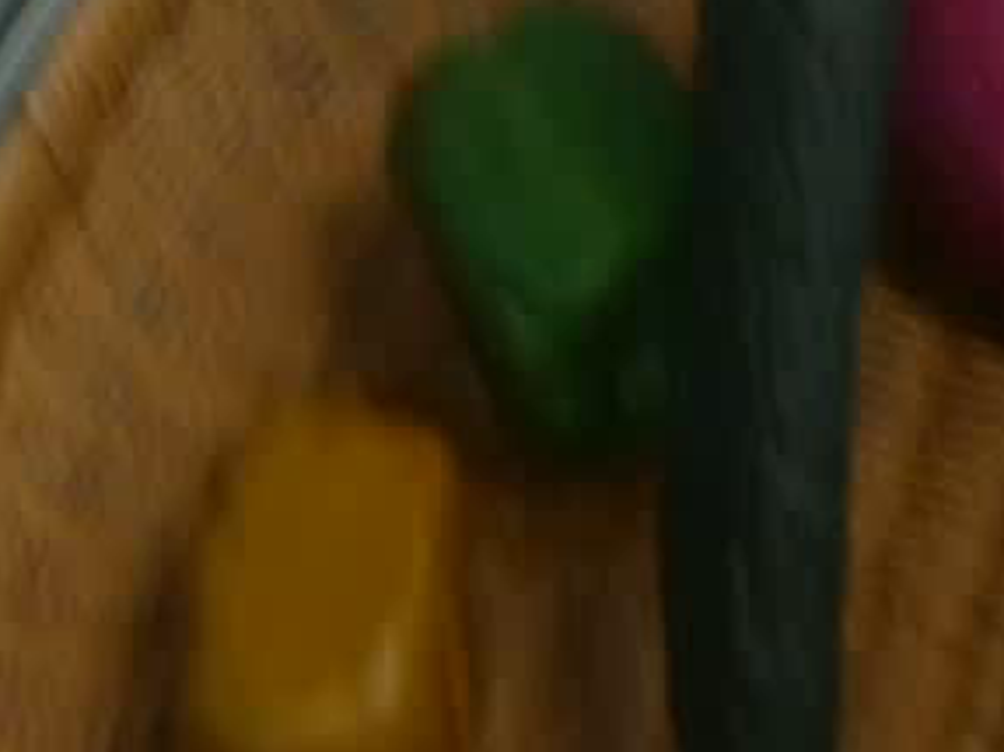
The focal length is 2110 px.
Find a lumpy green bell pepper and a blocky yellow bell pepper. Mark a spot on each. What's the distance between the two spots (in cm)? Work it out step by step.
Lumpy green bell pepper: pixel (550, 208), depth ≈ 41.0 cm
Blocky yellow bell pepper: pixel (320, 627), depth ≈ 38.5 cm
Gap across the image ≈ 9.1 cm
Depth gap = 41.0 - 38.5 = 2.5 cm
Straight-line distance = sqrt(gap across the image^2 + depth gap^2) = sqrt(9.1^2 + 2.5^2) = 9.4 cm
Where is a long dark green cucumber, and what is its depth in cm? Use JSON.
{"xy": [781, 417], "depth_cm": 37.1}
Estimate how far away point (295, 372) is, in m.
0.47
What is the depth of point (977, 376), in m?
0.46
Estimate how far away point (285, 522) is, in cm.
39.5
